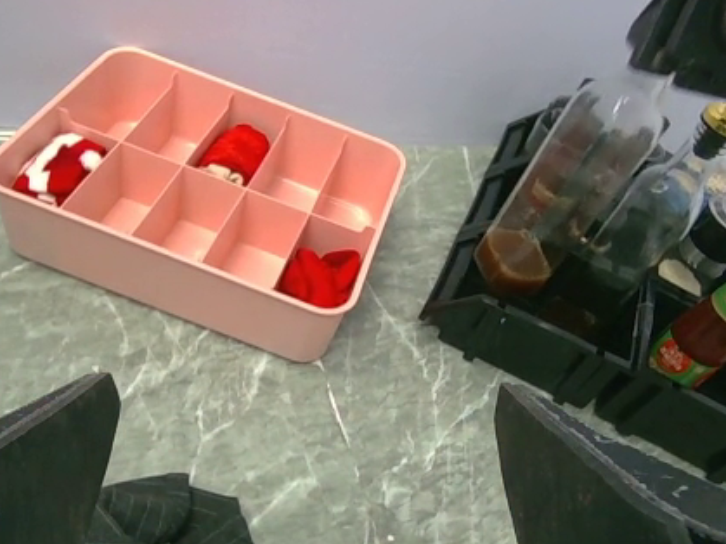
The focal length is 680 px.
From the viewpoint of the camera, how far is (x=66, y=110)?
0.594 meters

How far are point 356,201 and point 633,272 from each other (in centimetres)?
28.0

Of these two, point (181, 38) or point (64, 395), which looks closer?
point (64, 395)

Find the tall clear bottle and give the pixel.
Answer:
(569, 181)

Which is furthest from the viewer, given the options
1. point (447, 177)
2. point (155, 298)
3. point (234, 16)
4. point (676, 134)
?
point (676, 134)

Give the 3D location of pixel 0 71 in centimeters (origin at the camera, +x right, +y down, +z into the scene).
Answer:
(-34.2, -18.9, 63.4)

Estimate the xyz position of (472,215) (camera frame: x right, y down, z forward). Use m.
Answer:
(0.112, -0.057, 0.710)

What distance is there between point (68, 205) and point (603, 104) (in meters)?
0.405

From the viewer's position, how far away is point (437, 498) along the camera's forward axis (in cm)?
51.7

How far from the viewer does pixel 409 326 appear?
630mm

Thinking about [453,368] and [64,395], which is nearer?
[64,395]

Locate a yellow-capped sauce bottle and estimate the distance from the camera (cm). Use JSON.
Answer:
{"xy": [725, 316], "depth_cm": 54.0}

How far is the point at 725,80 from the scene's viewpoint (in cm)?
37.6

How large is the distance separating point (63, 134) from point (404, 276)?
338 millimetres

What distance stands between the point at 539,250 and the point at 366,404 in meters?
0.189

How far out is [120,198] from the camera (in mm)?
626

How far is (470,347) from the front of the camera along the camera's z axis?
609mm

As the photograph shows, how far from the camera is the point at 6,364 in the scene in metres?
0.493

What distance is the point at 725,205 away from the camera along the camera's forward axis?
2.129 feet
